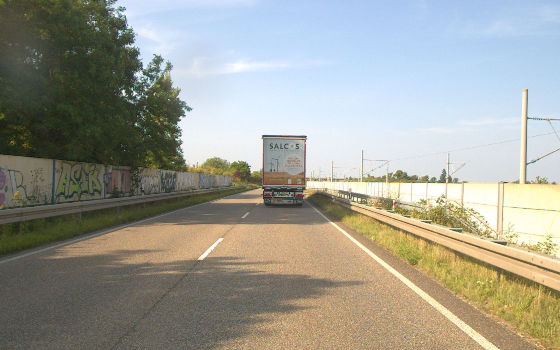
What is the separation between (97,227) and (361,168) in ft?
215

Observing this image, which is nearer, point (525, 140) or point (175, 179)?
point (525, 140)

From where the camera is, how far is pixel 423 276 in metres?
8.78

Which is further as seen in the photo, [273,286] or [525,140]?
[525,140]

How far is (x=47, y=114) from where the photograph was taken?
65.6 feet

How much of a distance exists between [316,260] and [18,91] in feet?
43.6

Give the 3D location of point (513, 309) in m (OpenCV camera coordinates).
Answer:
(2.71, 1.49, 6.18)

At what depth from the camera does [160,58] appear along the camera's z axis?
102 ft

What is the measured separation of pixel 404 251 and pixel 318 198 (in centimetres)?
2974

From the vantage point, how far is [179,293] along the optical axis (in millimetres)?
7296

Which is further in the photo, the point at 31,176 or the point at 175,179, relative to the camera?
the point at 175,179

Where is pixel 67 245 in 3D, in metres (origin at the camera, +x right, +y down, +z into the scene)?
(-4.81, 1.53, 12.27)

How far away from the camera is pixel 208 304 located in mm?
6605

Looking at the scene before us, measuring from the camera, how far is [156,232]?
50.8 ft

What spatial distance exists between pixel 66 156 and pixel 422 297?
780 inches

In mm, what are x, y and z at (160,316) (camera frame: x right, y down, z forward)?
(-1312, 1485, 5946)

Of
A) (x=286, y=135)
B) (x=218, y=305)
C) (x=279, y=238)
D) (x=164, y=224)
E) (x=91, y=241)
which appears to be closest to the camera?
(x=218, y=305)

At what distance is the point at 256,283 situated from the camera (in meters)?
8.03

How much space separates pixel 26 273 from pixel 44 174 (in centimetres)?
1229

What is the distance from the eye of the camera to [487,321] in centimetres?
596

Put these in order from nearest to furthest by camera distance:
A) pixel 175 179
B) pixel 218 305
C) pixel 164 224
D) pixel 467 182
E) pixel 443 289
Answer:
pixel 218 305
pixel 443 289
pixel 164 224
pixel 467 182
pixel 175 179

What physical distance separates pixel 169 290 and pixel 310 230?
378 inches

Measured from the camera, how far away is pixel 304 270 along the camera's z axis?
9.19 metres
